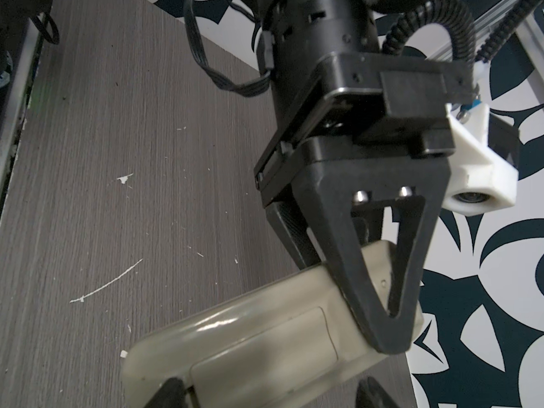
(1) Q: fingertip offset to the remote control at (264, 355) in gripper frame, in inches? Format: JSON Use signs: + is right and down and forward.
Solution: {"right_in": -0.1, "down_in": 0.0, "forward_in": 0.5}
